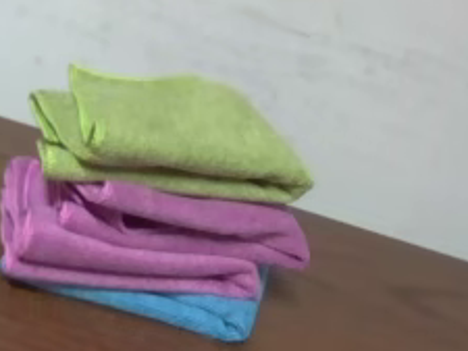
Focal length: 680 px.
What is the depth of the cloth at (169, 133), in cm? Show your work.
Real size ≈ 15.2 cm
Edges: (38, 120), (288, 145)
Size in pixels = √((288 - 38)² + (145 - 120)²) = 251 px
Depth = focal length · real size / size in pixels = 680 · 15.2 / 251 = 41.2 cm
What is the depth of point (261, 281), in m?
0.42
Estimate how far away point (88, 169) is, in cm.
36.5
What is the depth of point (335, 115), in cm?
60.9
